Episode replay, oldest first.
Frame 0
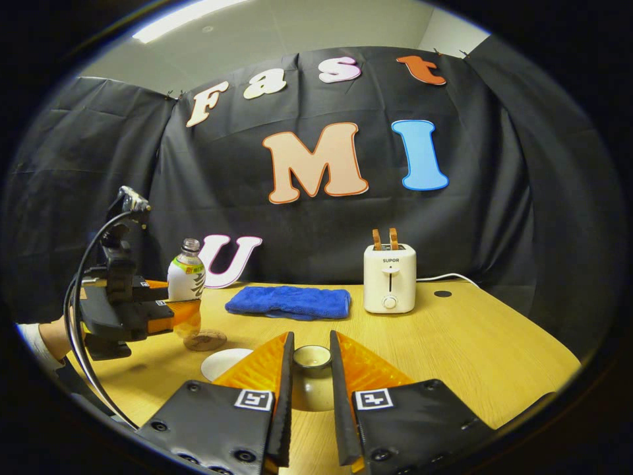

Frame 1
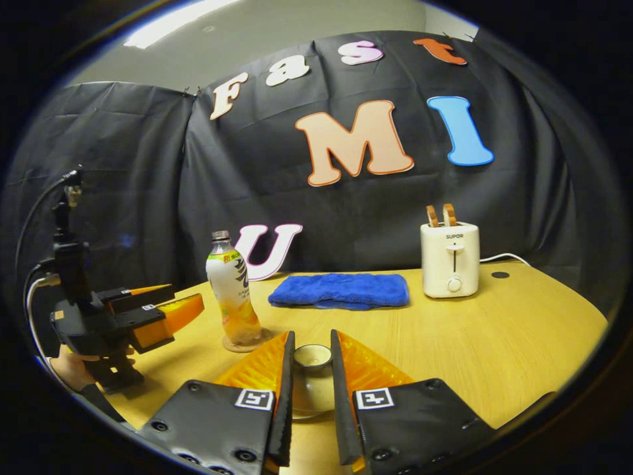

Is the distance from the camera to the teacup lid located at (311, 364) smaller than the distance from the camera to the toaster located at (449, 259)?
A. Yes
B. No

A.

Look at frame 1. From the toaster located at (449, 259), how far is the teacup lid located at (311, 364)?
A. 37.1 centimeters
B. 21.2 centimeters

A.

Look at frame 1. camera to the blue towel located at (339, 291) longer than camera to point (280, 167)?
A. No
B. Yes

A.

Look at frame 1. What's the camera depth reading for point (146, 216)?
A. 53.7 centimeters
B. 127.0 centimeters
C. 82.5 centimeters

C.

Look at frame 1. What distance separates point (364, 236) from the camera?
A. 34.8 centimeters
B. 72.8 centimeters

B.

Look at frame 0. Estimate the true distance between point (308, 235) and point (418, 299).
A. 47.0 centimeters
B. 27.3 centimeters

A.

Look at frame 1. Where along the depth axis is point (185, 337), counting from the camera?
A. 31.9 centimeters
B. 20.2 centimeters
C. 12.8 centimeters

A.

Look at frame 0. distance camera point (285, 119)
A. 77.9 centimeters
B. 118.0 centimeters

A.

